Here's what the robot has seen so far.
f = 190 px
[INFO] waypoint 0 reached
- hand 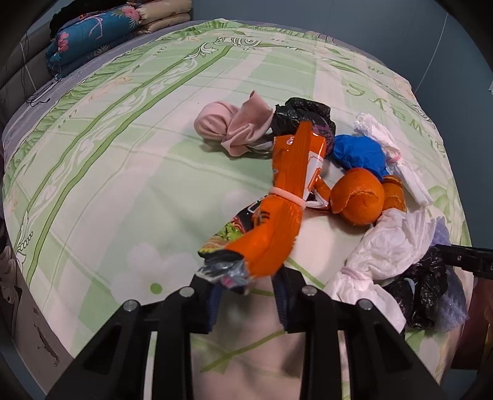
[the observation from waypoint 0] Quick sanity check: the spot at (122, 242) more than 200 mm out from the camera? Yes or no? no
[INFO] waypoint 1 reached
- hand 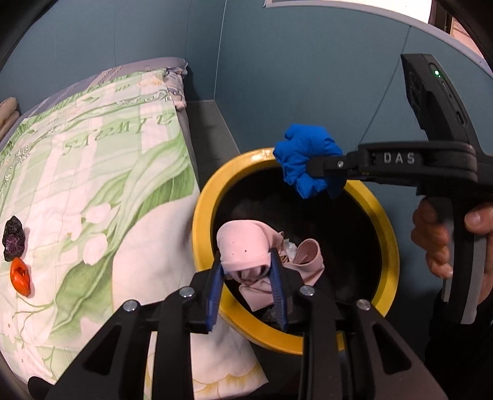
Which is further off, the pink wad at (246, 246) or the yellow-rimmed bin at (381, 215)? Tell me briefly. Farther: the yellow-rimmed bin
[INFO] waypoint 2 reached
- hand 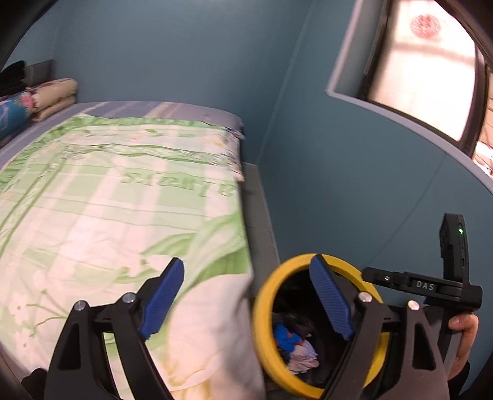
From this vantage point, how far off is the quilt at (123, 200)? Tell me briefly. Somewhere near 402 mm.
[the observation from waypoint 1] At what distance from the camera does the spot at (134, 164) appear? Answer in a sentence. The spot at (134, 164) sits about 307 mm away.
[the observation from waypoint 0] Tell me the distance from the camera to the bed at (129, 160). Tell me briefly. About 173 mm.
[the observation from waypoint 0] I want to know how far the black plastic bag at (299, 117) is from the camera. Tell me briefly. Maybe 144 mm.
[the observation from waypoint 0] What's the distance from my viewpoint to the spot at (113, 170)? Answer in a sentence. It's about 165 mm away.
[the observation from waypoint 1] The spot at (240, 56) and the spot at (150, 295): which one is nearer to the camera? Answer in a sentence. The spot at (150, 295) is in front.
